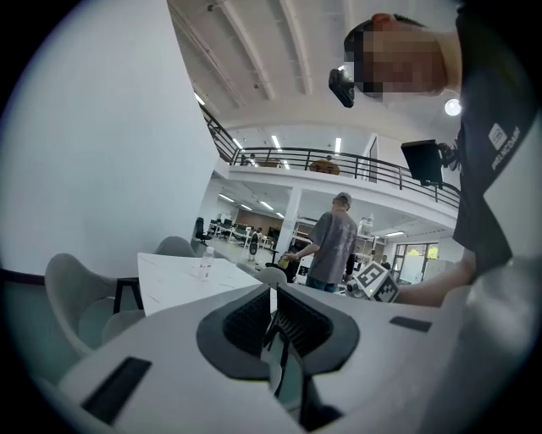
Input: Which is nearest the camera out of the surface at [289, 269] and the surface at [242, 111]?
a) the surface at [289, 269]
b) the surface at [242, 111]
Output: a) the surface at [289, 269]
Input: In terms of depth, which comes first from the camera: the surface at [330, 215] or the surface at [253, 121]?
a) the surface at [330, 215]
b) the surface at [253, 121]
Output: a) the surface at [330, 215]
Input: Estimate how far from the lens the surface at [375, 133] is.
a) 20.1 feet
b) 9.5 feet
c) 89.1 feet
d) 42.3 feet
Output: b) 9.5 feet
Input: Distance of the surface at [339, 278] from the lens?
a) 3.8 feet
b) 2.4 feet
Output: a) 3.8 feet
